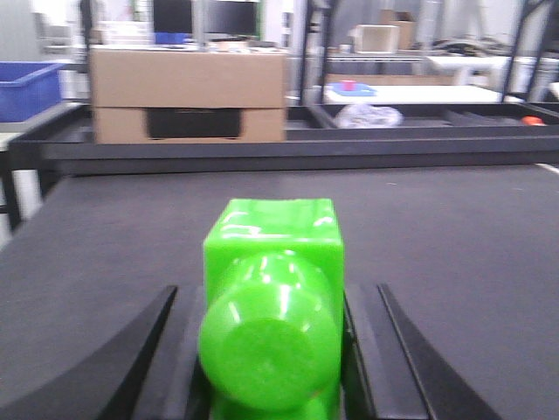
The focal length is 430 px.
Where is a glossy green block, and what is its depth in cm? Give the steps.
Position in the image: (272, 289)
Endpoints: (205, 309), (343, 309)
Span in the image = 343 − 205 = 138 px
Real span ≈ 3.1 cm
Distance = focal length × real span / span in the image = 430 × 3.1 / 138 = 9.7 cm
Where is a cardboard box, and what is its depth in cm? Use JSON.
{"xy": [188, 91], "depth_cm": 100.3}
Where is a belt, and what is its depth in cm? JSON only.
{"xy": [453, 236], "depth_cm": 79.5}
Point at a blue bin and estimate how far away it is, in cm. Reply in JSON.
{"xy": [31, 87], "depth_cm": 150.5}
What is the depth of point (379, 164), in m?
1.119
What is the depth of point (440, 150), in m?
1.120
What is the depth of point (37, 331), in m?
0.544
